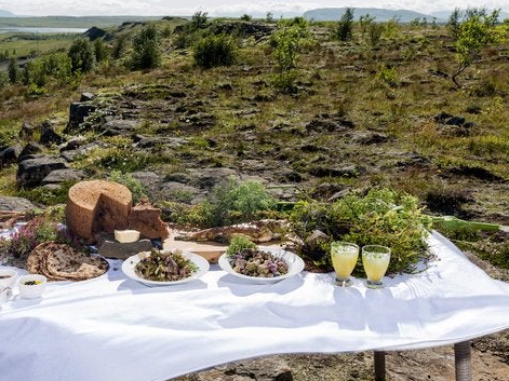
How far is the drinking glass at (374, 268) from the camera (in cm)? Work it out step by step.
Edges: (376, 245), (376, 286)
Actual size ~ 23.5 cm
Apparent size = 286 - 245 = 41 px
Focal length ~ 540 px
Depth = focal length * actual size / apparent size = 540 * 23.5 / 41 = 309.5 cm
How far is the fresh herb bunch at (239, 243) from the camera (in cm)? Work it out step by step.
Edges: (227, 247), (256, 247)
Actual size ~ 18.0 cm
Apparent size = 256 - 227 = 29 px
Depth = focal length * actual size / apparent size = 540 * 18.0 / 29 = 335.2 cm
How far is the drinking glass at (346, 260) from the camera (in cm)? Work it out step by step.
Edges: (344, 241), (344, 286)
Actual size ~ 25.1 cm
Apparent size = 286 - 241 = 45 px
Depth = focal length * actual size / apparent size = 540 * 25.1 / 45 = 301.2 cm
